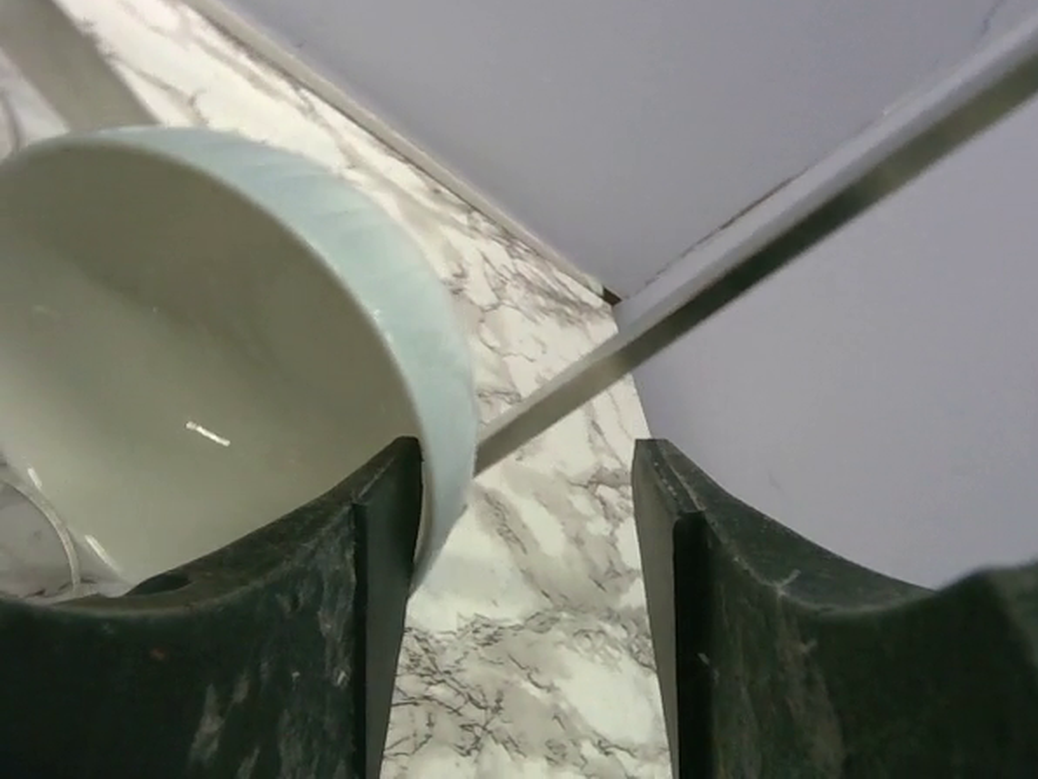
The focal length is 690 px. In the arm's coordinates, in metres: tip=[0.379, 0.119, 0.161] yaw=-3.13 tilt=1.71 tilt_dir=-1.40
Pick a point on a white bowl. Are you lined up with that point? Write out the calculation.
White bowl: pixel (227, 326)
Where the gripper would land if it went straight down: (180, 680)
Offset right in the picture ≈ -0.058 m (measured parallel to the ground, though from here the point appears right of the landing spot)
Offset up in the picture ≈ 0.033 m
Picture right, in the arm's axes = (cos(yaw), sin(yaw)) = (cos(-3.13), sin(-3.13)) = (-1.000, -0.012)
Picture up, in the arm's axes = (-sin(yaw), cos(yaw)) = (0.012, -1.000)
Move = offset right × picture right + offset up × picture up = -0.058 × (-1.000, -0.012) + 0.033 × (0.012, -1.000) = (0.058, -0.032) m
Target = tip + move = (0.379, 0.119) + (0.058, -0.032) = (0.437, 0.087) m
Distance to move = √(0.058² + (-0.032)²) = 0.066 m
Lined up (within 0.02 m)? 0.066 ≥ 0.02, so no
